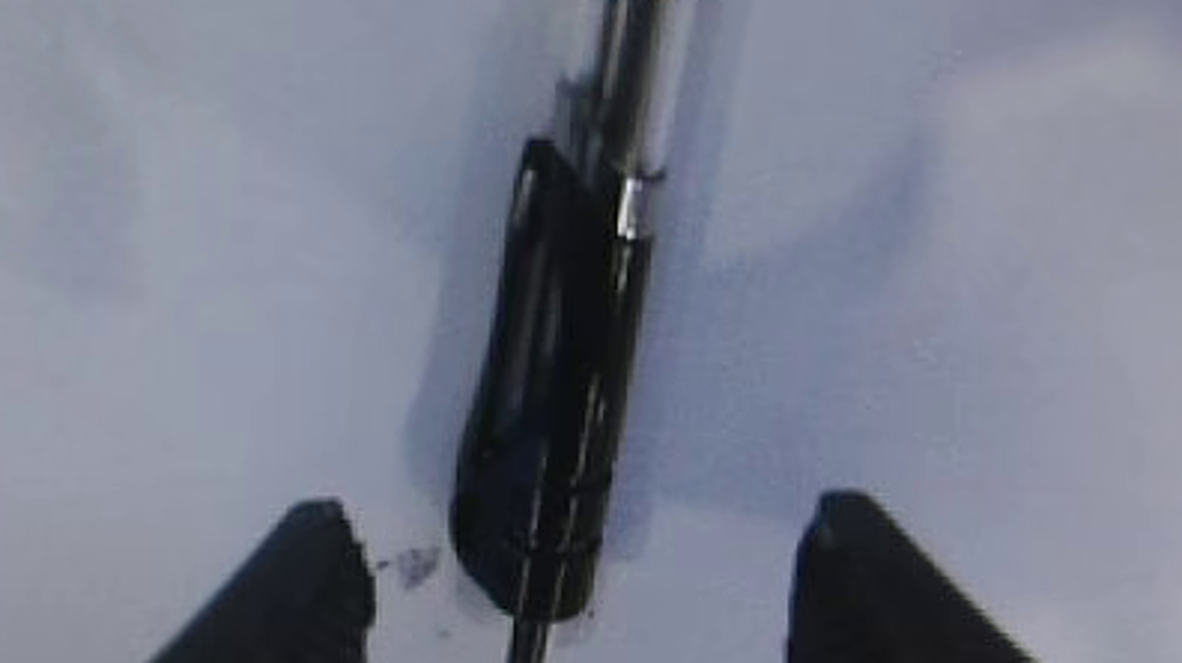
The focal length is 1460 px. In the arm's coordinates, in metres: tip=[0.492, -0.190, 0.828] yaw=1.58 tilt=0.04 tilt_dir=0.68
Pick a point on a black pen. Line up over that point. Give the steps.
Black pen: pixel (550, 407)
Where the gripper would land: (559, 377)
Gap right in the image: about -0.001 m
Gap up in the image: about -0.003 m
Image right, in the arm's axes = (cos(yaw), sin(yaw)) = (cos(1.58), sin(1.58)) = (-0.009, 1.000)
Image up, in the arm's axes = (-sin(yaw), cos(yaw)) = (-1.000, -0.009)
Move = gap right * image right + gap up * image up = -0.001 * (-0.009, 1.000) + (-0.003) * (-1.000, -0.009) = (0.003, -0.001) m
Goal = tip + move = (0.492, -0.190) + (0.003, -0.001) = (0.495, -0.191) m
Distance to move = sqrt(0.003^2 + (-0.001)^2) = 0.003 m
Already lined up (within 0.02 m)? 0.003 < 0.02, so yes
